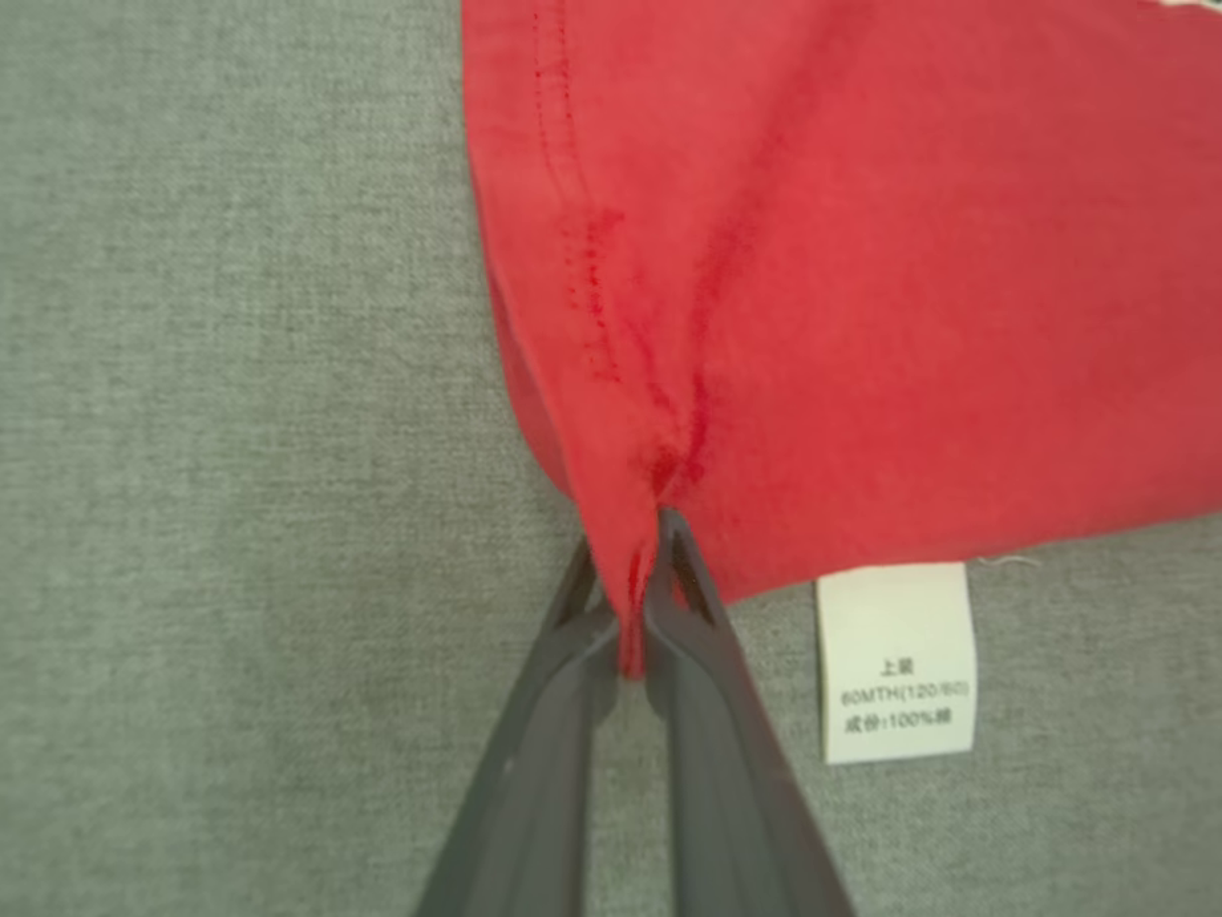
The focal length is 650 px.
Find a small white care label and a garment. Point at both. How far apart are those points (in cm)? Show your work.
Small white care label: pixel (889, 609), depth: about 10.1 cm
Garment: pixel (978, 277), depth: about 11.4 cm
Difference in the image plane: about 6.0 cm
Depth difference = 11.4 - 10.1 = 1.3 cm
Distance = sqrt(difference in the image plane^2 + depth difference^2) = sqrt(6.0^2 + 1.3^2) = 6.1 cm
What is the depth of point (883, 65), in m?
0.120
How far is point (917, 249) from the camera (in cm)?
11.3
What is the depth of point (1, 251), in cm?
9.5
